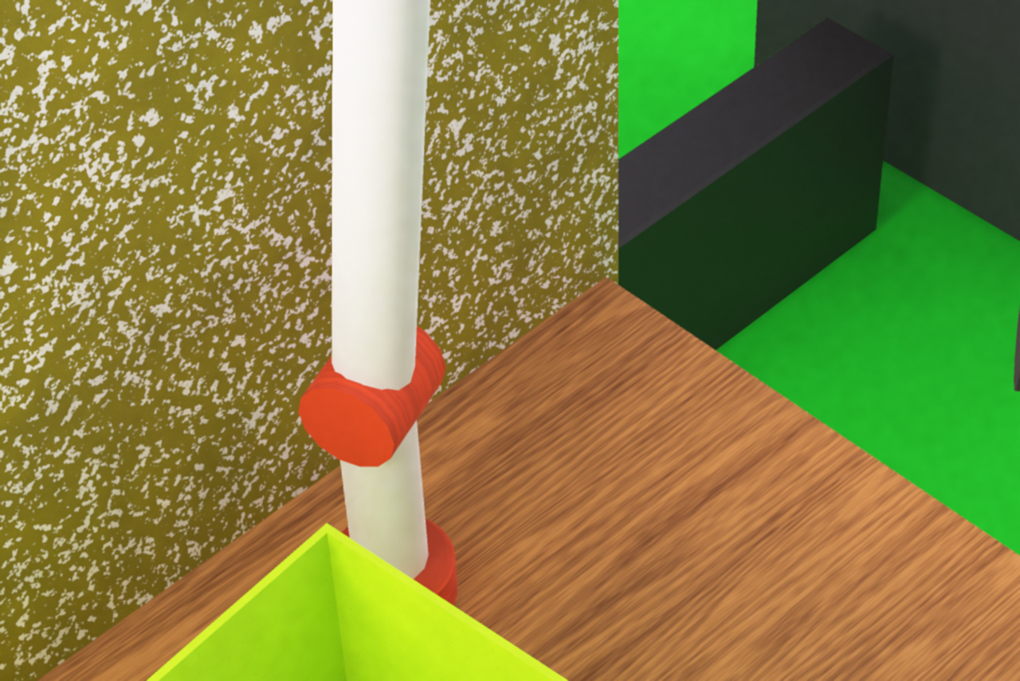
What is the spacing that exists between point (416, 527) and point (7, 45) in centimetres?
38.2

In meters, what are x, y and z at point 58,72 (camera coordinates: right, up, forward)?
(-0.214, 0.127, 1.155)

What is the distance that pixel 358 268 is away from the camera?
120.1cm

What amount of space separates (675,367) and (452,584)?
0.24m

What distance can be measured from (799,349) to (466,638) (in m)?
1.46

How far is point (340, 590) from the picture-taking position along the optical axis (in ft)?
4.14

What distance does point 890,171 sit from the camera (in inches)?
110.58

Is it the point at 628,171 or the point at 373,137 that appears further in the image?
the point at 628,171

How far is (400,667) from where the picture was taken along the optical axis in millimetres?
1268

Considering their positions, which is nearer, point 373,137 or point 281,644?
point 373,137

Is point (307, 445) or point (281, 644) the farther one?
point (307, 445)

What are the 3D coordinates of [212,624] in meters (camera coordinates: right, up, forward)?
(-0.146, -0.140, 1.195)

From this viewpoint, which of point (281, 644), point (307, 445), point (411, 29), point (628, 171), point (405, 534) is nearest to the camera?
point (411, 29)

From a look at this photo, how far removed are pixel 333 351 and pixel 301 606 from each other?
13.3 cm

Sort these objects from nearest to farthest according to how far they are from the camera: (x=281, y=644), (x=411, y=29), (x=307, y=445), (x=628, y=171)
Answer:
1. (x=411, y=29)
2. (x=281, y=644)
3. (x=307, y=445)
4. (x=628, y=171)

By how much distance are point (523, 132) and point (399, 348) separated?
0.25m

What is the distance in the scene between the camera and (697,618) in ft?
4.60

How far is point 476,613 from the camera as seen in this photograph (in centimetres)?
141.0

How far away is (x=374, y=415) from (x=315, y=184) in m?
0.15

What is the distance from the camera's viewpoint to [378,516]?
4.393 ft

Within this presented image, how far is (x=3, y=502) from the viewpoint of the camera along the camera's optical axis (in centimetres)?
128.6

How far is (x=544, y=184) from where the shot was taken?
1498mm

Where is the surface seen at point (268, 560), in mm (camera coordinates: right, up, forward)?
(-143, -131, 1443)
